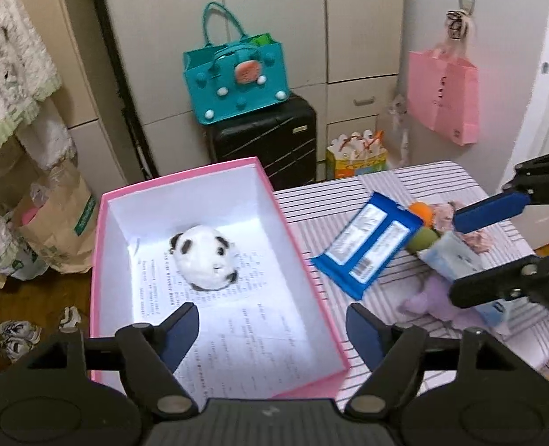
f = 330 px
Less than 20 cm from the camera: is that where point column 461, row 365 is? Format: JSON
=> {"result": true}
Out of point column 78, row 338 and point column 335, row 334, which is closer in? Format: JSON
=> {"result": "point column 78, row 338"}
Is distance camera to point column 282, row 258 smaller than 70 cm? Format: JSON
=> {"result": true}
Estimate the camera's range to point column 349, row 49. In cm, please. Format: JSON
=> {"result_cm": 111.3}
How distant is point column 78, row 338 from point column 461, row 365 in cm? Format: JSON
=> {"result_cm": 10.9}
